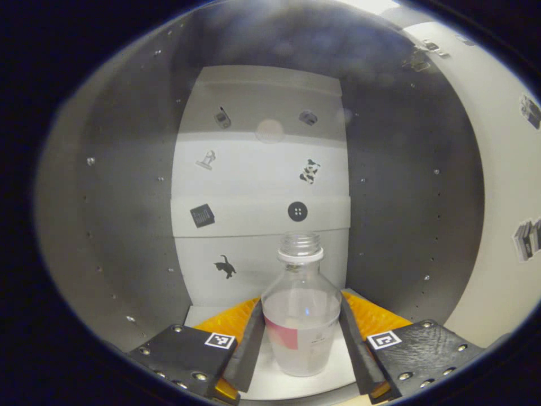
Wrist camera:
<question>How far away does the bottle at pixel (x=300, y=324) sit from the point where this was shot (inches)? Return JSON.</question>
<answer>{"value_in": 3.6}</answer>
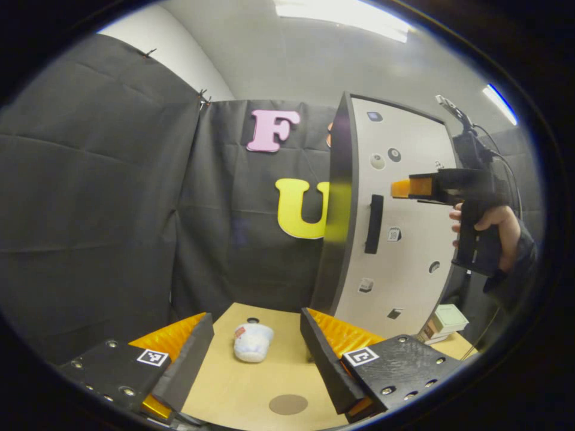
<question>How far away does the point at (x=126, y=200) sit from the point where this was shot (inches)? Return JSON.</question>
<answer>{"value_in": 23.5}</answer>
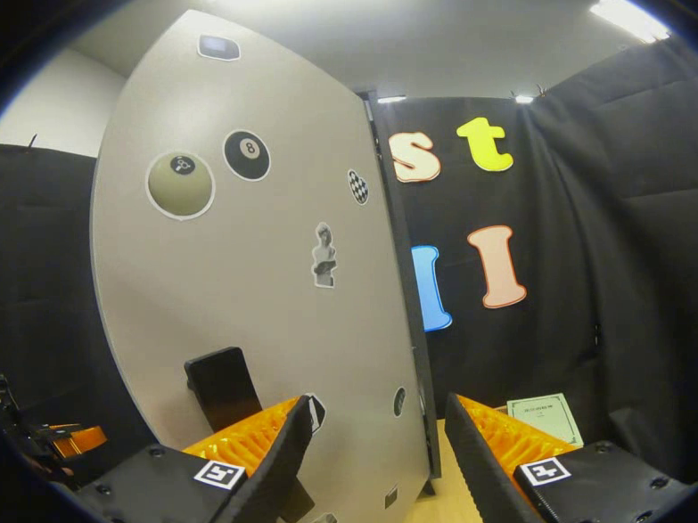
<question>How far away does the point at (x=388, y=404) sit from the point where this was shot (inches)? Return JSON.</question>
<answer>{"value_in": 12.0}</answer>
